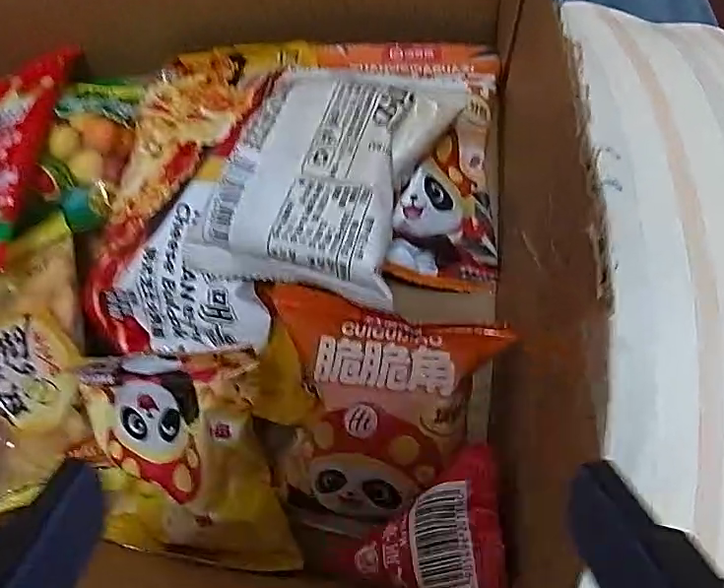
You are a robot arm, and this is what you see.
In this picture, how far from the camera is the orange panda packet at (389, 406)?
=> ~194 mm.
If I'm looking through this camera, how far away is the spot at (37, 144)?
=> ~248 mm.
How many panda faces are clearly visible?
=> Three
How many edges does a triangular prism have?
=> Nine edges
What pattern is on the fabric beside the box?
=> Stripes
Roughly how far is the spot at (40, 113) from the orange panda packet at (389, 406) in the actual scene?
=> ~211 mm.
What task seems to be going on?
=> Packing or picking snack packets
